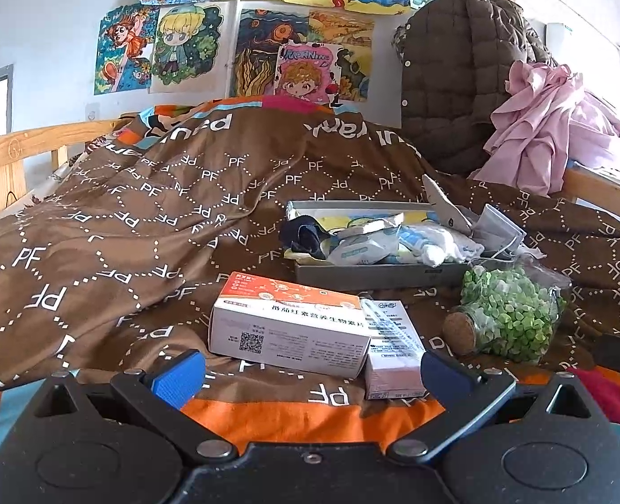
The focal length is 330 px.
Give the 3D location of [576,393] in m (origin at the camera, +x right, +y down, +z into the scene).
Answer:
(0.077, 0.040, 0.067)

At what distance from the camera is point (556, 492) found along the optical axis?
0.035 meters

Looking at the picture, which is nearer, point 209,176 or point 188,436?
point 188,436

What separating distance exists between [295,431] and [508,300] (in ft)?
0.872

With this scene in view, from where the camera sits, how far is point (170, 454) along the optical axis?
5.3cm

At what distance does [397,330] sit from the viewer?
11.41 inches

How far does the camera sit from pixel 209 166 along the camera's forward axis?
0.633 metres

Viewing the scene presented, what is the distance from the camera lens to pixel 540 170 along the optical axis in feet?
1.814

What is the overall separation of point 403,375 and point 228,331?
143 mm

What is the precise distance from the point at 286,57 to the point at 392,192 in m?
0.784

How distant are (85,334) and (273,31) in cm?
123.1

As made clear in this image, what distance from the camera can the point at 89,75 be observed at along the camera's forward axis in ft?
3.187

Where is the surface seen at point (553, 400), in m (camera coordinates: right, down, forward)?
(0.067, 0.040, 0.067)

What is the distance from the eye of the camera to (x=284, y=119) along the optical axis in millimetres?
794

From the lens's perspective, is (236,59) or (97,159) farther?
(236,59)

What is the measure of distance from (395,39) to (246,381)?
124.9cm

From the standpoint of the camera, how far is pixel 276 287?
0.305 m

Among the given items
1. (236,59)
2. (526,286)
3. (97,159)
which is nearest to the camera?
(526,286)

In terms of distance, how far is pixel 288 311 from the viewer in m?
0.264

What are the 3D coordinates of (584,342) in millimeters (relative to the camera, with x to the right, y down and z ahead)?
(317, 98, 278)

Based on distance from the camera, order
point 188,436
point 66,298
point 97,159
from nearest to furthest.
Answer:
1. point 188,436
2. point 66,298
3. point 97,159

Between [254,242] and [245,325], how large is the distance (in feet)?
0.873

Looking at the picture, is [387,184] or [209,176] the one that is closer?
[209,176]
